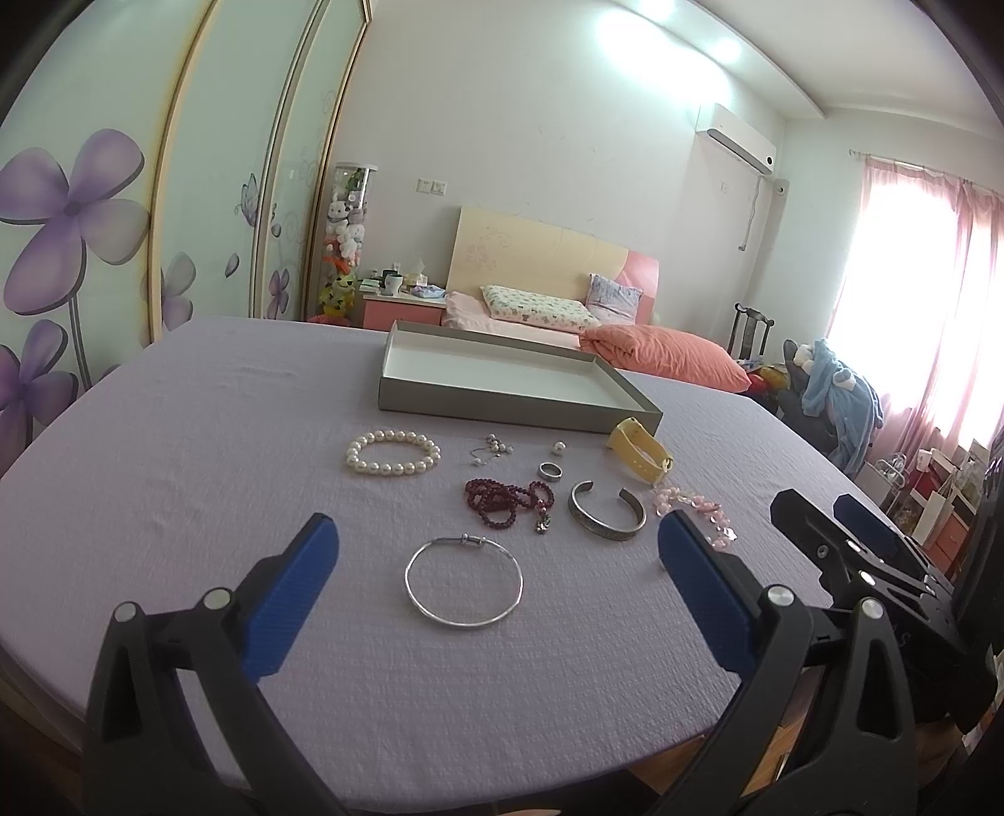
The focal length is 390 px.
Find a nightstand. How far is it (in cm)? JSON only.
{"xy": [381, 310], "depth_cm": 202.5}
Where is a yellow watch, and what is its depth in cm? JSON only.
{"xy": [657, 457], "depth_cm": 39.2}
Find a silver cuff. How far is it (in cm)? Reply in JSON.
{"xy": [590, 522], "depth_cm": 28.3}
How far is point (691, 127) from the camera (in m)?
2.125
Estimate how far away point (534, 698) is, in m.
0.153
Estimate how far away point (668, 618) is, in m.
0.213
